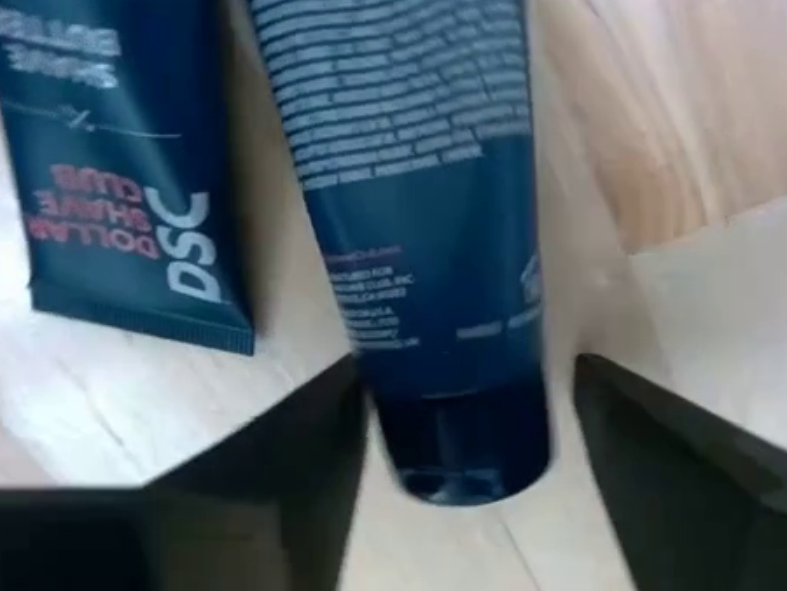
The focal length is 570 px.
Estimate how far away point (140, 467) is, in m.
0.132
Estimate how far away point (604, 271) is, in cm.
10.1
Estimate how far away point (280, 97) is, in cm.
8.1
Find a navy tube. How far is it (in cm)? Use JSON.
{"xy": [100, 28], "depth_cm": 8.2}
